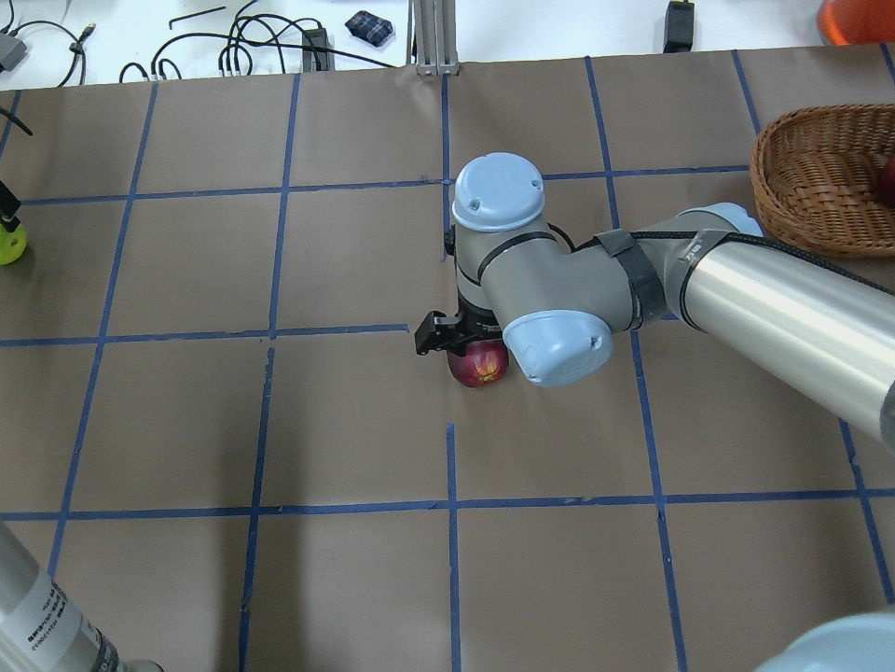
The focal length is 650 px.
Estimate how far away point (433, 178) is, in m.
0.982
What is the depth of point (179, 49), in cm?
123.6
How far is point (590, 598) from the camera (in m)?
0.737
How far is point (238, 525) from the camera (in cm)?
79.2
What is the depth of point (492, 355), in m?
0.793
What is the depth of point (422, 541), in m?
0.770
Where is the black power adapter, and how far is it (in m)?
(679, 18), 1.172 m
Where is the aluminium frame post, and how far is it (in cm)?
(432, 37), 99.9 cm
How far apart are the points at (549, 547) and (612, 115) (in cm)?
66.0
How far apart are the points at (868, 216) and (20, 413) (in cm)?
118.4
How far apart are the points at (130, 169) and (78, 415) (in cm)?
40.7
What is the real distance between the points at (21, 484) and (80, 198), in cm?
44.1
